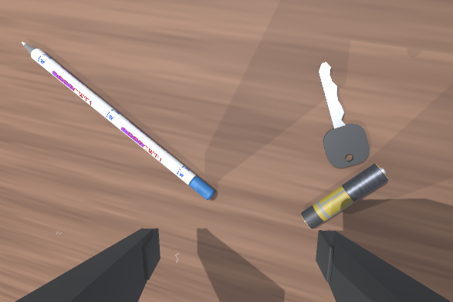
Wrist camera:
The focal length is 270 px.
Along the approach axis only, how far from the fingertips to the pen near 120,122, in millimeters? about 45 mm
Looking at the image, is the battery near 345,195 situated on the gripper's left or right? right
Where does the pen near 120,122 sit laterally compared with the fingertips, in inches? left: 2.7 in
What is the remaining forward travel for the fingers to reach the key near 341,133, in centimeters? about 2.2 cm
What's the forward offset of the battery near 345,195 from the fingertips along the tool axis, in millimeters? about 13 mm
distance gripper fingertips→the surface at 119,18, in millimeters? about 138 mm
